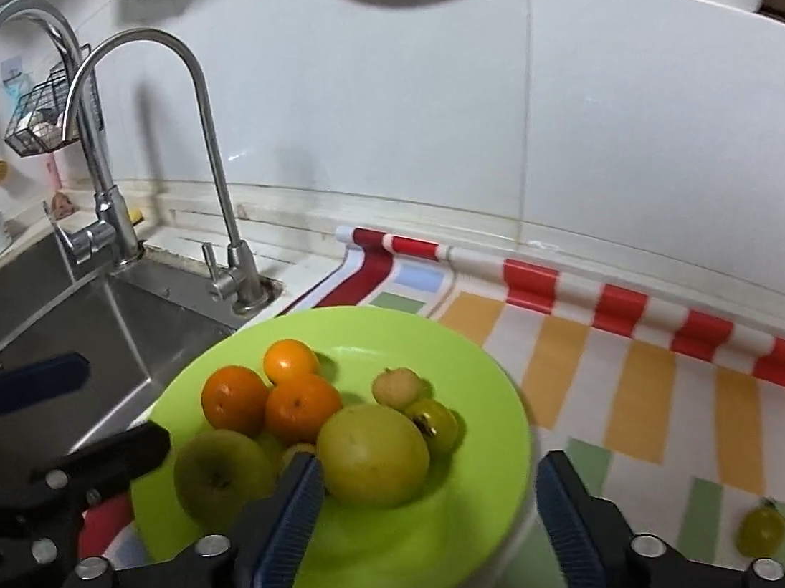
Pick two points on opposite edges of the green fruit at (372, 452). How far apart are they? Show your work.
Actual size ≈ 4.5 cm
Endpoints: (372, 405), (372, 506)
Size in the image = 506 - 405 = 101 px
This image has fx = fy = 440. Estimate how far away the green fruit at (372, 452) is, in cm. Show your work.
Distance from the camera = focal length · actual size / size in the image = 440 · 4.5 / 101 = 19.6 cm
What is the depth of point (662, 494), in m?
0.204
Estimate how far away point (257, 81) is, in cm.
34.9
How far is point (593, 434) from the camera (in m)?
0.240
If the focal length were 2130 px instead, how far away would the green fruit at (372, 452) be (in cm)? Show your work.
Distance from the camera = focal length · actual size / size in the image = 2130 · 4.5 / 101 = 94.9 cm
